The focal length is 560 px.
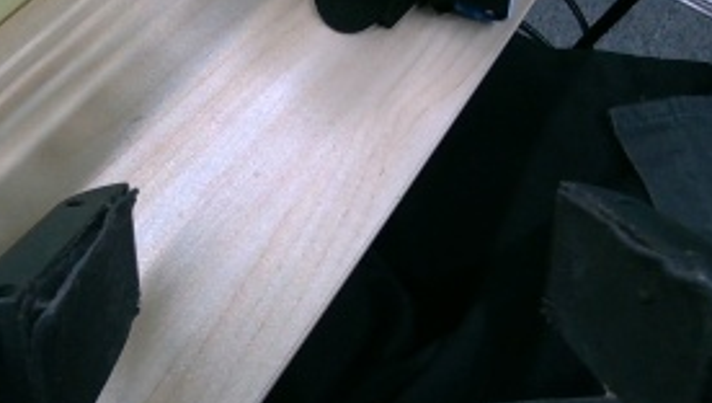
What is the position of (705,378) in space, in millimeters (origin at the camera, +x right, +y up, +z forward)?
(36, -18, 63)

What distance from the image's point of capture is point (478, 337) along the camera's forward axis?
0.217 meters

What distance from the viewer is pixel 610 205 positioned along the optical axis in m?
0.078

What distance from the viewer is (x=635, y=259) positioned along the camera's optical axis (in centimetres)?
6.9

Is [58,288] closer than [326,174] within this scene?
Yes

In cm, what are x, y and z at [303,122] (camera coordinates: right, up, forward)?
(-1.2, 1.8, 12.8)

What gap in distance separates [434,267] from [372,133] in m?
0.123

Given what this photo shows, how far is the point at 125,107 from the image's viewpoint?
0.395 ft

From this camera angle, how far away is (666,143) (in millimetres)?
246

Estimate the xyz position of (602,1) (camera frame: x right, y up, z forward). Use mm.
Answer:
(482, 396, 1133)

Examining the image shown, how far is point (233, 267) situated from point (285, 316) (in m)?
0.014

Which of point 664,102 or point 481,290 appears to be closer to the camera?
point 481,290

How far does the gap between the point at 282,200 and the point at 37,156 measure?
0.174 feet

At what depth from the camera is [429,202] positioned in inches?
9.83

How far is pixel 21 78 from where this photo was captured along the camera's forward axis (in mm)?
118

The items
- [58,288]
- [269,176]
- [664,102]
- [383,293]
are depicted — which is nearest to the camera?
[58,288]

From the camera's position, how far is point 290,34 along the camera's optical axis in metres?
0.137

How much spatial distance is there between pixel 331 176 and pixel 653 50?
45.80 inches

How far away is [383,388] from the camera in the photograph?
20.3 cm

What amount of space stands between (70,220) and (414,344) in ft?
0.541

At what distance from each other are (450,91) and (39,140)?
0.313 ft

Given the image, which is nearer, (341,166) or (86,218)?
(86,218)

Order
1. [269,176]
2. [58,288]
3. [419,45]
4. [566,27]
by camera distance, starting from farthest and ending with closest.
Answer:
[566,27] → [419,45] → [269,176] → [58,288]
